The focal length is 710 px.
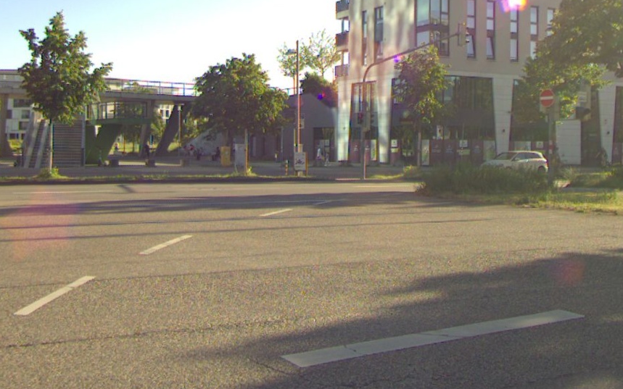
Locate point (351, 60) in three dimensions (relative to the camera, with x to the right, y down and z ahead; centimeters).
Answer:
(343, -1137, 6282)

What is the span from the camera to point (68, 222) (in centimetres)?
1063

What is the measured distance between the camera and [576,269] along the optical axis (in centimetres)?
825

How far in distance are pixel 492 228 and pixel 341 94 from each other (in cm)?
5391

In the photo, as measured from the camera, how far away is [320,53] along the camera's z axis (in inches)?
3042

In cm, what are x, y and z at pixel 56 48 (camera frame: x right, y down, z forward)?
(-1024, -564, 2749)

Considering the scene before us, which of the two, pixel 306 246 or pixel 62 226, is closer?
pixel 306 246

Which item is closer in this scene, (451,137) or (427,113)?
(427,113)

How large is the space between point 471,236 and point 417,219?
169 centimetres

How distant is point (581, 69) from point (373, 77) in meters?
20.1

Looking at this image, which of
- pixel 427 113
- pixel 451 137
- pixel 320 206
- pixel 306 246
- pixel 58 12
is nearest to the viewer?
pixel 306 246

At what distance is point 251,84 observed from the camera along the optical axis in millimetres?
31513

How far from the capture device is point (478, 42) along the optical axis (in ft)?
188

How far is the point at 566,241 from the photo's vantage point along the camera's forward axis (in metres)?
10.3

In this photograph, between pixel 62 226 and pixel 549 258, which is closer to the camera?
pixel 549 258

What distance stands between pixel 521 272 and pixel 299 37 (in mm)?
71803

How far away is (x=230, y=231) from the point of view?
10032 mm

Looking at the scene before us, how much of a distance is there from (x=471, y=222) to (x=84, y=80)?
2029cm

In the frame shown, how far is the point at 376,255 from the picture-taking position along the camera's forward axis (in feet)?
28.8

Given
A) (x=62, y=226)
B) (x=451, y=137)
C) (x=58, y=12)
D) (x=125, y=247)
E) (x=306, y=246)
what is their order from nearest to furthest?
1. (x=125, y=247)
2. (x=306, y=246)
3. (x=62, y=226)
4. (x=58, y=12)
5. (x=451, y=137)

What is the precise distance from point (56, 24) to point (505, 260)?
915 inches

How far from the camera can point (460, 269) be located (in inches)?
314

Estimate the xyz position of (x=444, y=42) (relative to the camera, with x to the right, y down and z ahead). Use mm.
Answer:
(10130, -11321, 55523)
